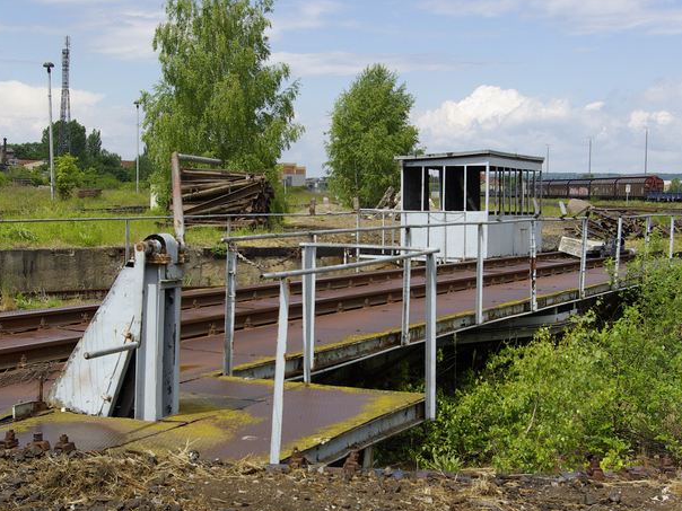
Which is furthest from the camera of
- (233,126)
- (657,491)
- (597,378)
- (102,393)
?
(233,126)

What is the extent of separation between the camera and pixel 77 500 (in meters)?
3.67

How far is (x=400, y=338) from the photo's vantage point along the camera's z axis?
27.1 ft

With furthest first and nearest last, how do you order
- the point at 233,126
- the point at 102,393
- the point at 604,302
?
the point at 233,126 → the point at 604,302 → the point at 102,393

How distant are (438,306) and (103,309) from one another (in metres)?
6.20

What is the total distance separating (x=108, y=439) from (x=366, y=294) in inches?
257

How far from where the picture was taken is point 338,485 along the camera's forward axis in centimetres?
407

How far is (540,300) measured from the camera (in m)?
11.3

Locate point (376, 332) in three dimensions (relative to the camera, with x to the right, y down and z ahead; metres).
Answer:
(0.42, 0.90, 8.33)

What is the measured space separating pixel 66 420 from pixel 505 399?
461cm

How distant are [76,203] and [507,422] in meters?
24.9

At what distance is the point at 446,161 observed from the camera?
1856 centimetres

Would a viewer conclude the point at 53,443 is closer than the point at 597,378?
Yes

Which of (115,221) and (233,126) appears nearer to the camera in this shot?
(115,221)

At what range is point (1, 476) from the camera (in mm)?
3955

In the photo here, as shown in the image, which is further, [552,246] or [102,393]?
[552,246]

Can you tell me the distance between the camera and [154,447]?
4.59 metres

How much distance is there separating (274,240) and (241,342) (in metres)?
14.2

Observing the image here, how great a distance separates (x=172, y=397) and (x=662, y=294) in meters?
9.04

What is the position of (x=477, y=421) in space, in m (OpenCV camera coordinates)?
(1.56, 1.90, 8.15)

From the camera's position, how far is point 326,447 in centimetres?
477

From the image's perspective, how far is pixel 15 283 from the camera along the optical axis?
49.7 feet

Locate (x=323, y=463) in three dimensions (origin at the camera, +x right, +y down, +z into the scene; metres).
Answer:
(-0.11, 1.37, 4.70)
